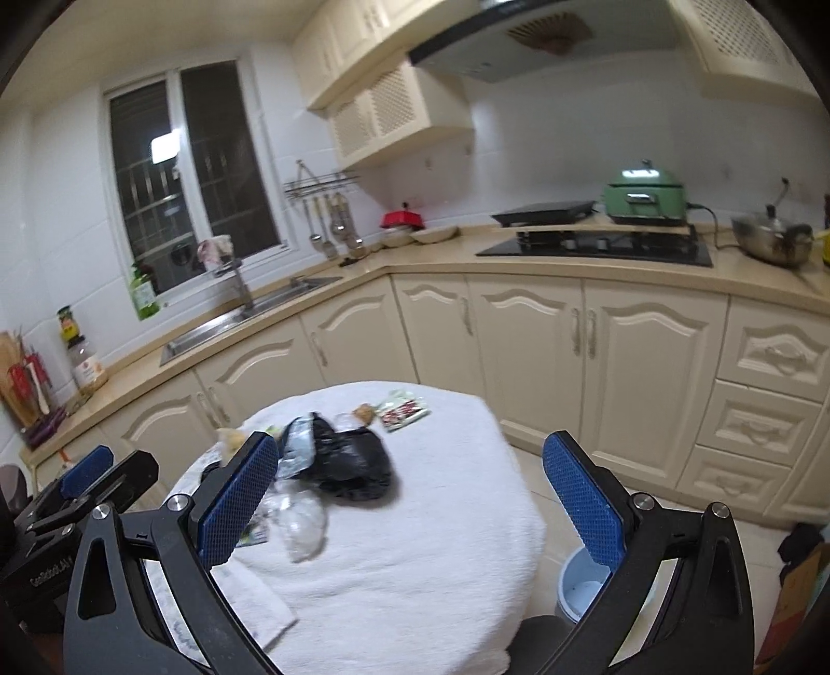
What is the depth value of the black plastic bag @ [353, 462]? around 13.1 inches
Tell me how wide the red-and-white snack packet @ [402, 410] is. around 2.8 inches
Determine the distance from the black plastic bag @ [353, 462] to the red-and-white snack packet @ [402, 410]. around 6.3 inches
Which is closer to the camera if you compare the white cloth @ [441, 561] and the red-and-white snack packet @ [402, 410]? the white cloth
